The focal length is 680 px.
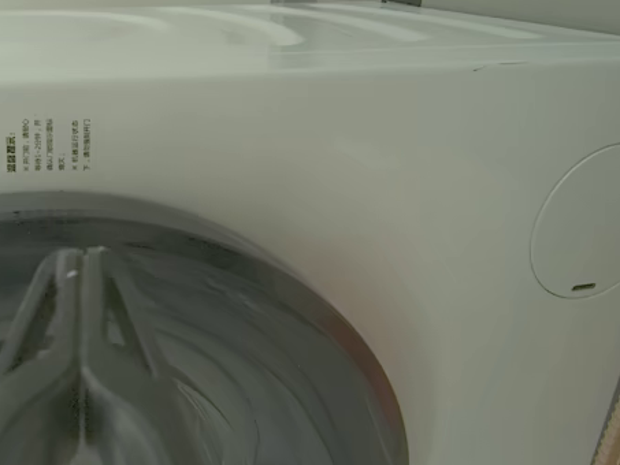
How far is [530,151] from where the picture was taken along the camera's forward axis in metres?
0.471

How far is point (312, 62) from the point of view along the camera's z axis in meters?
0.418

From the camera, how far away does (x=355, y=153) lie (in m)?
0.423

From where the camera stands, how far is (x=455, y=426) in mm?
537

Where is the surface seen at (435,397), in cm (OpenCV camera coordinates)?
(8.5, 11.7, 52.0)

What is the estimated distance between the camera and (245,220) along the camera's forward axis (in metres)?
0.410

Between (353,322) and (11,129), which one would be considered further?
(353,322)

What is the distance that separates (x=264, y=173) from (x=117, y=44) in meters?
0.143

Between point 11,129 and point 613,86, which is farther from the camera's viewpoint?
point 613,86

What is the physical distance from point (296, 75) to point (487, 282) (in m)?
0.201

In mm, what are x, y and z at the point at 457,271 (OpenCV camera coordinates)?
(92, 26, 484)

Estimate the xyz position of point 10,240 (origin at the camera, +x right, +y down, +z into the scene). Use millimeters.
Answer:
(-159, 3, 339)

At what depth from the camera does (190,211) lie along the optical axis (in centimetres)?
39.4

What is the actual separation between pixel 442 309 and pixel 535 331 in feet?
0.261

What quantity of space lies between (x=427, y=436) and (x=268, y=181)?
0.244m

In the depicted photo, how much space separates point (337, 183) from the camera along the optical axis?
0.426 meters

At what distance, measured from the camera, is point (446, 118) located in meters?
0.439

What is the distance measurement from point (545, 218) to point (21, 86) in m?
0.344

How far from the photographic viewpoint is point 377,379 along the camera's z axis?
46.4 cm

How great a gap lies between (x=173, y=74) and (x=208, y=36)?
0.455ft
